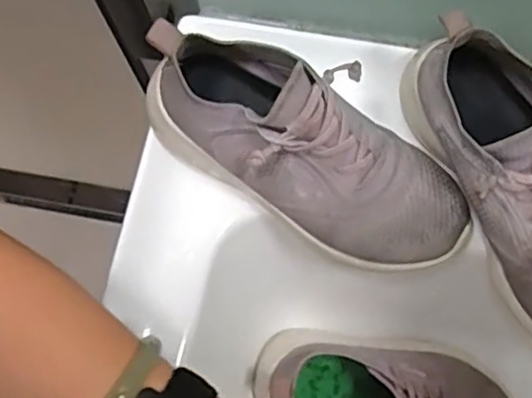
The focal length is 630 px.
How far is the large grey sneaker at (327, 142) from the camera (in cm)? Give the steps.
Edge pixels: (146, 35), (466, 237)
Real size across the line of sight ≈ 24.0 cm
Size in pixels = sqrt((466 - 146)^2 + (237 - 35)^2) = 378 px
Distance = focal length * real size / size in pixels = 630 * 24.0 / 378 = 40.0 cm
